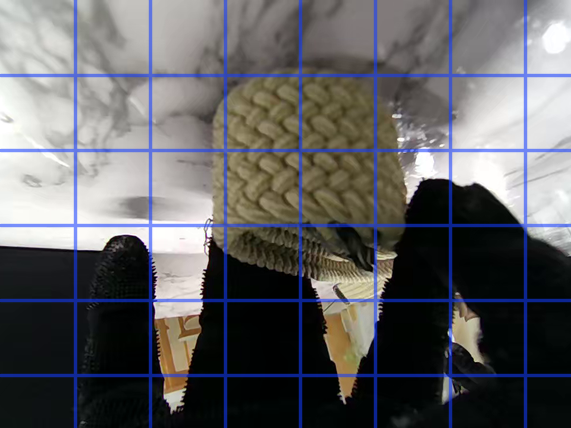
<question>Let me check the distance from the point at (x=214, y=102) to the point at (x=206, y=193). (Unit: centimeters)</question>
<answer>5.3</answer>
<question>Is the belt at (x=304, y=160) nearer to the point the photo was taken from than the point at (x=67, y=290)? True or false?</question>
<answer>True</answer>
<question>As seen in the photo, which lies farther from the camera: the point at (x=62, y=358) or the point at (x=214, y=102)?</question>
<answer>point at (x=62, y=358)</answer>
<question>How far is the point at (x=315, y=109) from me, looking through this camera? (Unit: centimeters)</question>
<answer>7.0</answer>
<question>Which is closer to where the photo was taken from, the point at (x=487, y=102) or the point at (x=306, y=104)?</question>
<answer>point at (x=306, y=104)</answer>
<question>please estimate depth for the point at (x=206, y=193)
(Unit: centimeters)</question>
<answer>13.0</answer>
